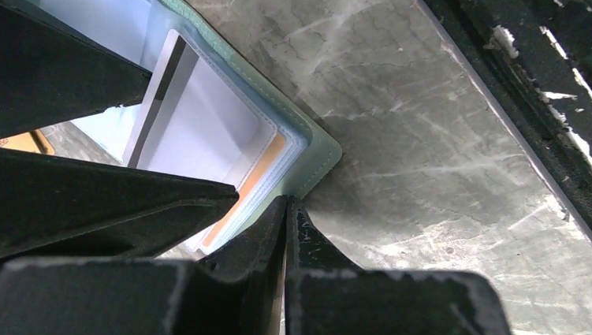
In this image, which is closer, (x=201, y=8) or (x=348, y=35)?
(x=348, y=35)

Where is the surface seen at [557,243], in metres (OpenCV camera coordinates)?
(0.086, 0.025, 0.110)

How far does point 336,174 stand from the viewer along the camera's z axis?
139 mm

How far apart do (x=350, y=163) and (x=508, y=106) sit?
0.056 meters

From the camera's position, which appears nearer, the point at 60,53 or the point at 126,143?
the point at 60,53

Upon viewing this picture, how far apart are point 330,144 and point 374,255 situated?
0.053m

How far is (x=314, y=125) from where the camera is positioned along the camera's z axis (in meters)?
0.131

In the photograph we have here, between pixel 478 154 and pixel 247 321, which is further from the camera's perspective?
pixel 478 154

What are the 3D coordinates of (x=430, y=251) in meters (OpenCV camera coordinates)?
(0.053, 0.033, 0.133)

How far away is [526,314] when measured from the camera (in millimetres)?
125

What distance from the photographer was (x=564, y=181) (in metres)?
0.102

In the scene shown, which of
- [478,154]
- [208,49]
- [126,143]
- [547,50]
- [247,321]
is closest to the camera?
[247,321]

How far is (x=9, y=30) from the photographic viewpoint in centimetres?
11.3

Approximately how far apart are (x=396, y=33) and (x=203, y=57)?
0.246 ft

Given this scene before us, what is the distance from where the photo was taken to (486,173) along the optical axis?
0.366ft

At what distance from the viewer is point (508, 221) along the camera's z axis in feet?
0.375

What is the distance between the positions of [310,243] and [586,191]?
0.085 metres

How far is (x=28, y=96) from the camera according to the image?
128 millimetres

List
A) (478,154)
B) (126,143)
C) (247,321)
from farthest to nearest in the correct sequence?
(126,143) > (478,154) > (247,321)

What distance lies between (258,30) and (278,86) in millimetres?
22

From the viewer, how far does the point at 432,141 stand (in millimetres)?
116

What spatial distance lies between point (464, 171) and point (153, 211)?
0.099 meters

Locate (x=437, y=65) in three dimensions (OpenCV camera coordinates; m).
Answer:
(0.045, -0.032, 0.106)
